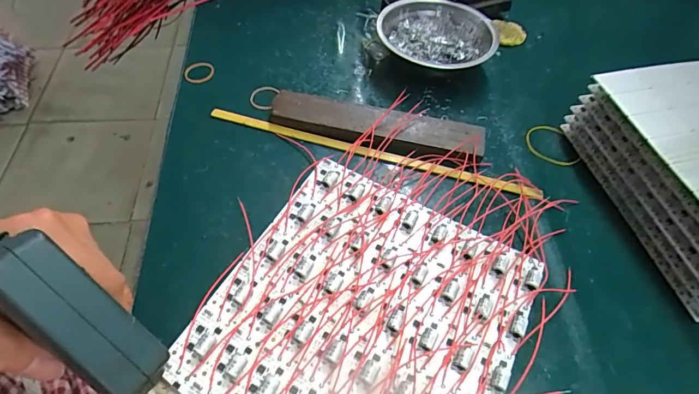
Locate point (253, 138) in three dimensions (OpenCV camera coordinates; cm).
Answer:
(-9.2, -5.6, 38.8)

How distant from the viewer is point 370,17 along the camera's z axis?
0.522 meters

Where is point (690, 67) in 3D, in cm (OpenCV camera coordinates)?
(31.1, -11.8, 37.1)

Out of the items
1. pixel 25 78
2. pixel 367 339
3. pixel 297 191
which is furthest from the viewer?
pixel 25 78

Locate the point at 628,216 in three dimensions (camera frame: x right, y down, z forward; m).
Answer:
(0.242, 0.017, 0.352)

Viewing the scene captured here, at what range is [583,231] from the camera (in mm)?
345

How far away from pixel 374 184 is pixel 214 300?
161mm

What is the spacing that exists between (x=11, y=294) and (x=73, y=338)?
0.091 feet

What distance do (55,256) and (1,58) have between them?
165.3 cm

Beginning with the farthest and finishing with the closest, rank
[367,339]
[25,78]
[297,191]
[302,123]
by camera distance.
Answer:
[25,78]
[302,123]
[297,191]
[367,339]

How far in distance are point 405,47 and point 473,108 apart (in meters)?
0.111

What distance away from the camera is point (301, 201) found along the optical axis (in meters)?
0.345

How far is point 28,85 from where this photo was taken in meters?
1.485

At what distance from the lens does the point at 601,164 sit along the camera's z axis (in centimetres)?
37.2

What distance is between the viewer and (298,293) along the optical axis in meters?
0.298

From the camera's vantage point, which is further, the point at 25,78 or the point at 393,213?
the point at 25,78

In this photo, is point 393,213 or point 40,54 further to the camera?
point 40,54

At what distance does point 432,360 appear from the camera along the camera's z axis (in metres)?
0.275

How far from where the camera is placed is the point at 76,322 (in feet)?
0.537

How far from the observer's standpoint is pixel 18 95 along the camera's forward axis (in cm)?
140.4

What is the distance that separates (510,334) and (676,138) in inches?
8.02

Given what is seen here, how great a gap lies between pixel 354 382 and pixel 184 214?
0.186 m
